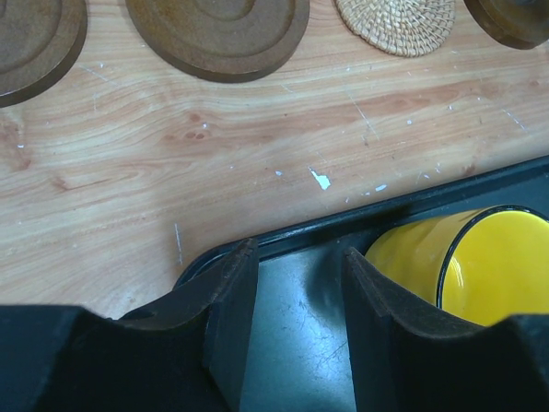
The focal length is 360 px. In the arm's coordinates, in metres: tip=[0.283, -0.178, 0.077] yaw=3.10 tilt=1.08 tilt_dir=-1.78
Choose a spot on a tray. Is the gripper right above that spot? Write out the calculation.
Tray: at (297, 383)
Going straight down, the gripper lands at: (268, 258)
Offset right in the picture ≈ 0.021 m
Offset up in the picture ≈ -0.070 m
Picture right, in the arm's axes = (cos(yaw), sin(yaw)) = (cos(3.10), sin(3.10)) = (-0.999, 0.042)
Picture up, in the arm's axes = (-sin(yaw), cos(yaw)) = (-0.042, -0.999)
Move = offset right * picture right + offset up * picture up = 0.021 * (-0.999, 0.042) + (-0.070) * (-0.042, -0.999) = (-0.018, 0.071) m
Target = tip + move = (0.283, -0.178) + (-0.018, 0.071) = (0.265, -0.107) m
Length of the move = sqrt((-0.018)^2 + 0.071^2) = 0.073 m
Lined up (within 0.02 m)? 0.073 >= 0.02, so no
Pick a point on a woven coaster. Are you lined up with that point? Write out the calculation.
Woven coaster: at (406, 19)
Going straight down, the gripper lands at: (268, 258)
Offset right in the picture ≈ 0.092 m
Offset up in the picture ≈ 0.172 m
Picture right, in the arm's axes = (cos(yaw), sin(yaw)) = (cos(3.10), sin(3.10)) = (-0.999, 0.042)
Picture up, in the arm's axes = (-sin(yaw), cos(yaw)) = (-0.042, -0.999)
Move = offset right * picture right + offset up * picture up = 0.092 * (-0.999, 0.042) + 0.172 * (-0.042, -0.999) = (-0.099, -0.168) m
Target = tip + move = (0.283, -0.178) + (-0.099, -0.168) = (0.184, -0.346) m
Length of the move = sqrt((-0.099)^2 + (-0.168)^2) = 0.195 m
Lined up (within 0.02 m)? 0.195 >= 0.02, so no
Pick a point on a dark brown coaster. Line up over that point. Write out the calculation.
Dark brown coaster: at (230, 31)
Going straight down, the gripper lands at: (268, 258)
Offset right in the picture ≈ -0.030 m
Offset up in the picture ≈ 0.131 m
Picture right, in the arm's axes = (cos(yaw), sin(yaw)) = (cos(3.10), sin(3.10)) = (-0.999, 0.042)
Picture up, in the arm's axes = (-sin(yaw), cos(yaw)) = (-0.042, -0.999)
Move = offset right * picture right + offset up * picture up = -0.030 * (-0.999, 0.042) + 0.131 * (-0.042, -0.999) = (0.024, -0.132) m
Target = tip + move = (0.283, -0.178) + (0.024, -0.132) = (0.307, -0.310) m
Length of the move = sqrt(0.024^2 + (-0.132)^2) = 0.134 m
Lined up before moving (within 0.02 m)? 0.134 >= 0.02, so no
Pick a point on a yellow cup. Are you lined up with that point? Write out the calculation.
Yellow cup: at (488, 264)
Going straight down, the gripper lands at: (268, 258)
Offset right in the picture ≈ 0.130 m
Offset up in the picture ≈ -0.001 m
Picture right, in the arm's axes = (cos(yaw), sin(yaw)) = (cos(3.10), sin(3.10)) = (-0.999, 0.042)
Picture up, in the arm's axes = (-sin(yaw), cos(yaw)) = (-0.042, -0.999)
Move = offset right * picture right + offset up * picture up = 0.130 * (-0.999, 0.042) + (-0.001) * (-0.042, -0.999) = (-0.130, 0.006) m
Target = tip + move = (0.283, -0.178) + (-0.130, 0.006) = (0.153, -0.172) m
Length of the move = sqrt((-0.130)^2 + 0.006^2) = 0.130 m
Lined up (within 0.02 m)? 0.130 >= 0.02, so no
